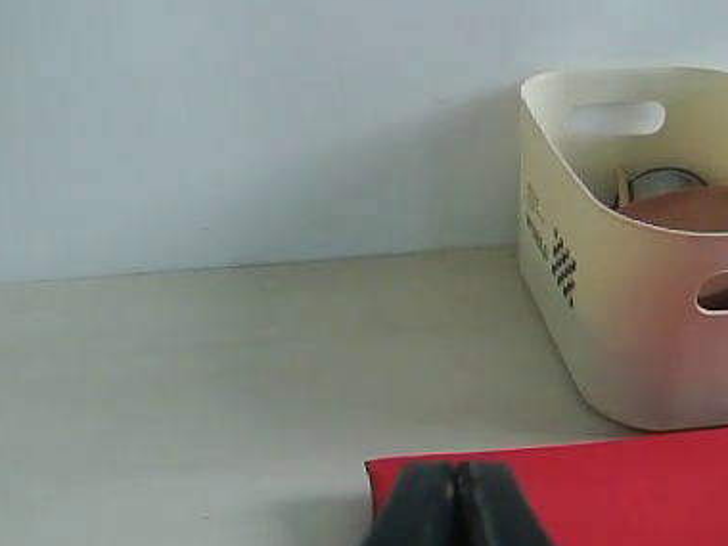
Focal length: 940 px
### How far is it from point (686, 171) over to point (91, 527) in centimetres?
I get 46.6 centimetres.

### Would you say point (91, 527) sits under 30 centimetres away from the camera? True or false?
false

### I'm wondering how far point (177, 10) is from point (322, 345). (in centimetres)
About 22.7 centimetres apart.

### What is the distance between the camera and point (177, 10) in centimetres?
Close to 59.2 centimetres.

